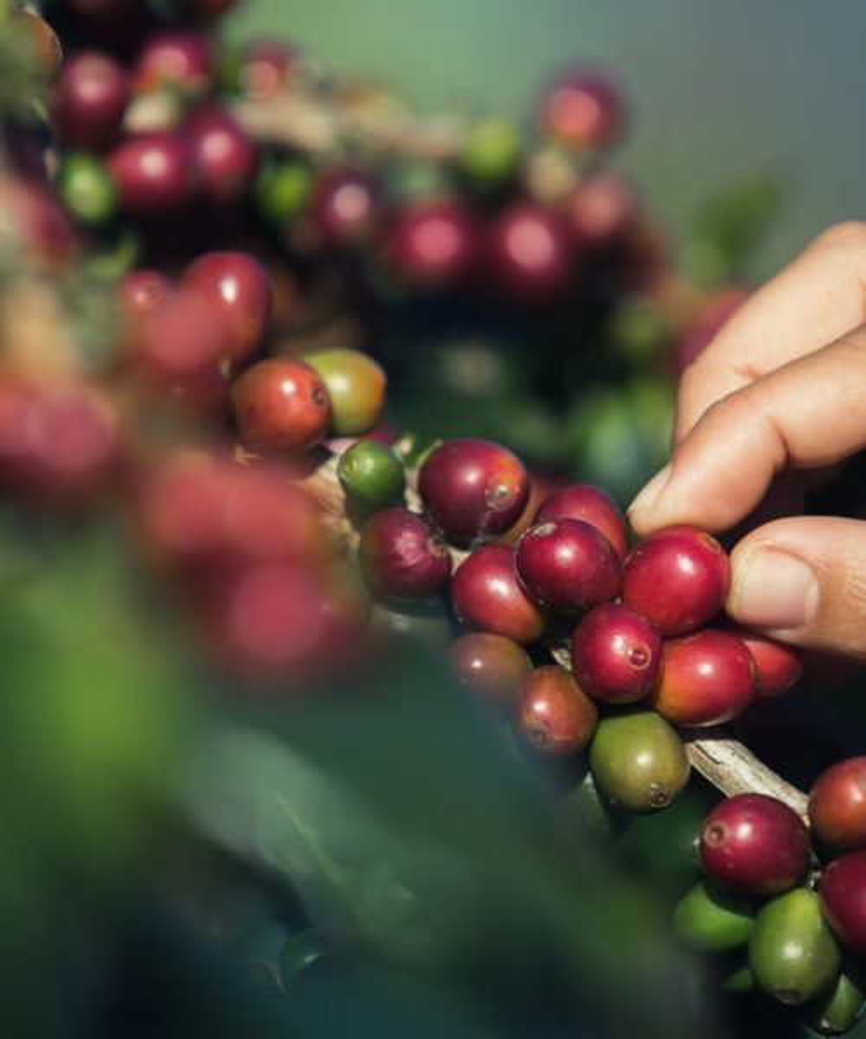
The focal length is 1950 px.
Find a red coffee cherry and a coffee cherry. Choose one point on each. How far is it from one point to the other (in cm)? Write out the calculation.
Red coffee cherry: at (754, 844), depth ≈ 26.1 cm
Coffee cherry: at (794, 948), depth ≈ 26.2 cm
Gap in the image plane ≈ 1.5 cm
Depth gap = 26.2 - 26.1 = 0.1 cm
Total distance = √(gap in the image plane² + depth gap²) = √(1.5² + 0.1²) = 1.5 cm
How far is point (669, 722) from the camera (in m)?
0.28
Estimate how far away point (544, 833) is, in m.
0.17
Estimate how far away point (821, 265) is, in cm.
36.6
